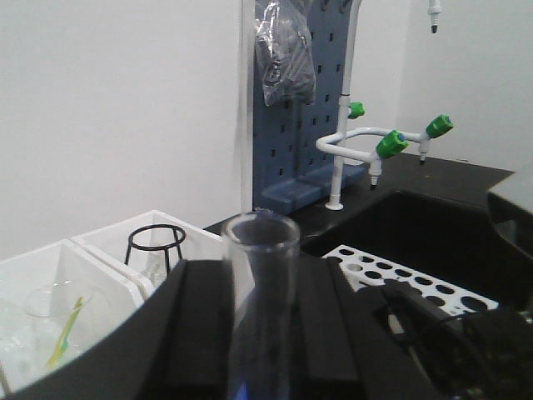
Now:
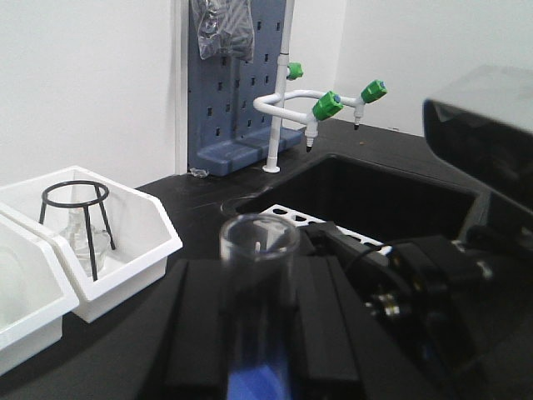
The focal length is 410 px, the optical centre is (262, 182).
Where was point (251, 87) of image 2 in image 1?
[313, 127]
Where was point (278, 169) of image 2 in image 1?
[341, 206]
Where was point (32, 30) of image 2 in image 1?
[119, 91]
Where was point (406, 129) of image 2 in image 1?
[477, 160]
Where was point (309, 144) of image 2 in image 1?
[373, 182]
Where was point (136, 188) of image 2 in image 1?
[206, 229]
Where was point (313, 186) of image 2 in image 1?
[378, 223]
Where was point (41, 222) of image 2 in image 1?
[126, 263]
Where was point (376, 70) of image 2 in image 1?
[442, 103]
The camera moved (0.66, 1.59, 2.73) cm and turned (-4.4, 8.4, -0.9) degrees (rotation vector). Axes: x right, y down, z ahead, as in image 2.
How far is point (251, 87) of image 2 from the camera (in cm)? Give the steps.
Same point in image 1: (313, 127)
Lens distortion: small
With the camera's turn undone = (313, 127) rotated by (4.4, -8.4, 0.9) degrees = (254, 95)
Disparity in y = 95 - 87 = 8 px, too small to triangulate
Depth by eye ≈ 108.6 cm
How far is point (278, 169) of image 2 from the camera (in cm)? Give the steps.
Same point in image 1: (341, 206)
Lens distortion: small
With the camera's turn undone = (341, 206) rotated by (4.4, -8.4, 0.9) degrees = (280, 175)
Disparity in y = 175 - 169 = 6 px, too small to triangulate
Depth by eye ≈ 103.5 cm
